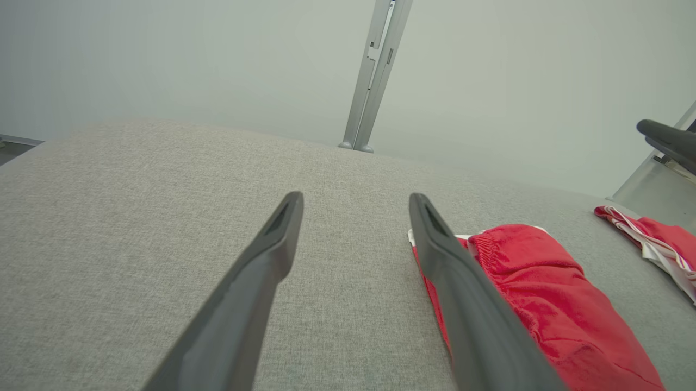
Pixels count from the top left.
> How big is the depth gap between the point at (x=258, y=43) and the point at (x=533, y=303)? Roughly is fine. Tell me briefly.
My estimate is 42 cm.
> Depth check: which is nearer the camera, the point at (x=180, y=281) or the point at (x=255, y=275)? Tell me briefly.
The point at (x=255, y=275) is closer.
> Tell me if the point at (x=386, y=367) is nearer to the camera than 10 cm.
No.
> If I drew a straight line from the point at (x=319, y=55) to the point at (x=180, y=281), how long would it be? Roughly is fine. Tell me briefly.
My estimate is 58 cm.
> How far away from the viewer does the point at (x=319, y=55) sit? Roughly is fine. Tell me briefly.
The depth is 63 cm.
> Let me check the distance from the point at (x=621, y=295) to the point at (x=255, y=275). Roughly is fine. Tell me briefly.
About 41 cm.
> How far back from the lens is the point at (x=621, y=295)? Roughly is fine. Tell me briefly.
The depth is 29 cm.
> Find the real distance, not the image one, between the point at (x=258, y=43) and the point at (x=386, y=367). Roughly is fine. Tell me briefly.
About 67 cm.
